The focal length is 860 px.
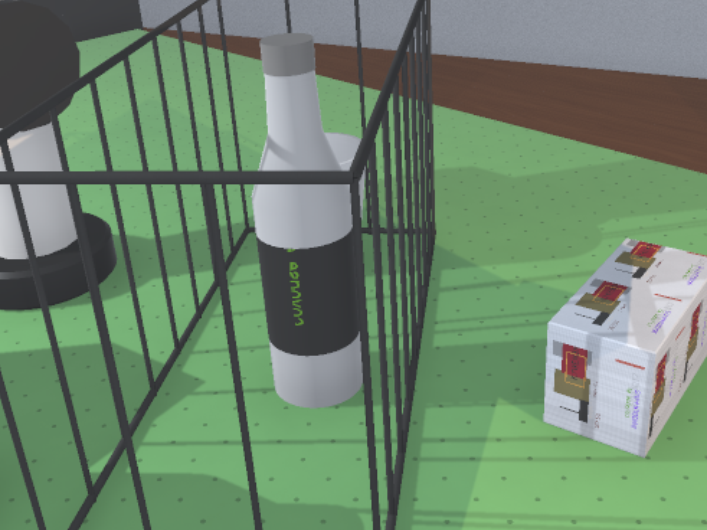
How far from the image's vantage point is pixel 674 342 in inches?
19.51

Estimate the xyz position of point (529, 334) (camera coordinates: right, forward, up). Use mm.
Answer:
(125, 619, -49)

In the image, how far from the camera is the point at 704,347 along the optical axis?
1.873 ft

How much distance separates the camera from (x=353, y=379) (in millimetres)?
563

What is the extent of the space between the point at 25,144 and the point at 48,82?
5.3 centimetres

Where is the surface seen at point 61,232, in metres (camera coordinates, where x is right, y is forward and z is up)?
(-0.240, 0.704, 0.027)

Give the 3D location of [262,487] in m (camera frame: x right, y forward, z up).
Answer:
(-0.052, 0.497, -0.127)

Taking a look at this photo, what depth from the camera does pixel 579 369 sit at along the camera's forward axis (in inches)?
19.68

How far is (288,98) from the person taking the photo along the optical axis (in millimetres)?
478

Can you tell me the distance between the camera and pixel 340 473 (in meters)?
0.50

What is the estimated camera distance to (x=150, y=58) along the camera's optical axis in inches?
55.62

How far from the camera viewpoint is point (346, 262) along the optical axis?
52.4 centimetres

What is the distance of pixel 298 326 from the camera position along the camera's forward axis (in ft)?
1.74
